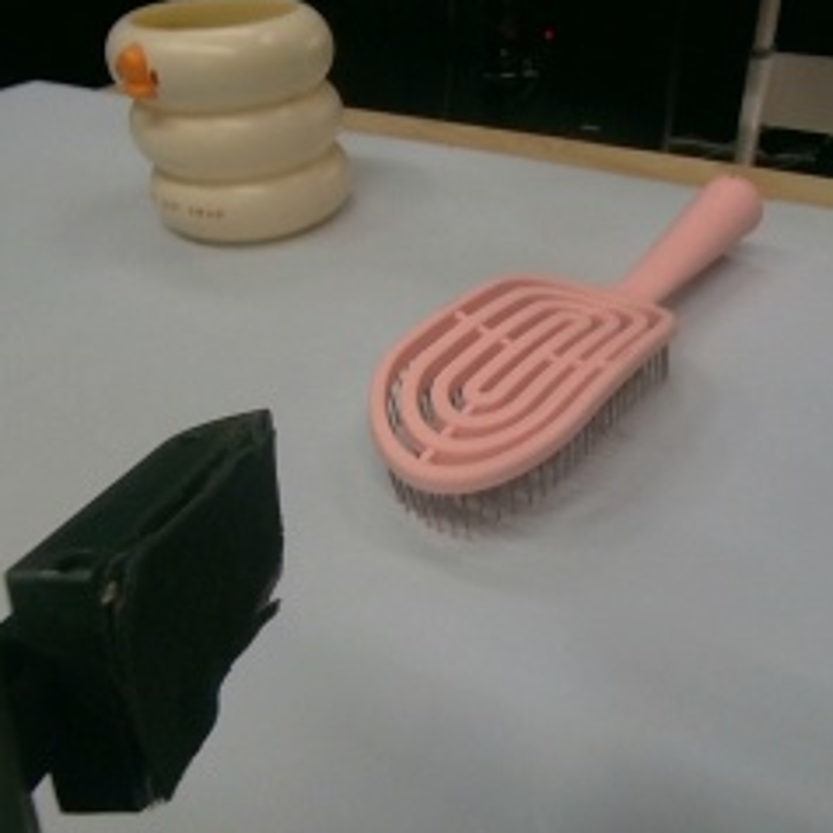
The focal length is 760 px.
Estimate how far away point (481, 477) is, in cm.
20.7
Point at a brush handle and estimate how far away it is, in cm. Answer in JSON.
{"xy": [719, 218], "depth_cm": 32.6}
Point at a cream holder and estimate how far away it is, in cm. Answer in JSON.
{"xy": [218, 57], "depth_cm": 32.6}
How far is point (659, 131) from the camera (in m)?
1.717
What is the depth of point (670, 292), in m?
0.306
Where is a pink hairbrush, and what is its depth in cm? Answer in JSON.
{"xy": [516, 372], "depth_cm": 23.6}
